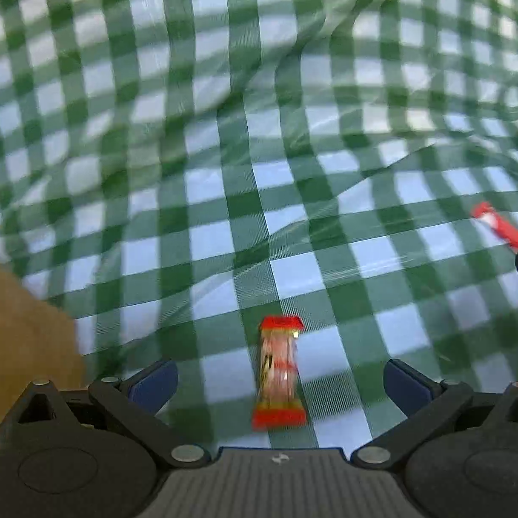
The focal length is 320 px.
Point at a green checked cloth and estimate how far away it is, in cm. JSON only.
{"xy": [248, 170], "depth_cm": 26.7}
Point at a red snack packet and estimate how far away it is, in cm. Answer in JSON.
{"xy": [504, 227], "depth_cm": 23.2}
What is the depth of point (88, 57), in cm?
20.1
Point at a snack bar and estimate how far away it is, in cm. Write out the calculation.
Pixel: (279, 371)
Edges: (275, 315), (279, 428)
Span in the image = √((279 − 275)² + (428 − 315)²) = 113 px
Physical span ≈ 7.2 cm
Depth = focal length × physical span / span in the image = 320 × 7.2 / 113 = 20.4 cm
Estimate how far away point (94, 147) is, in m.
0.231
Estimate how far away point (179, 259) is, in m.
0.230
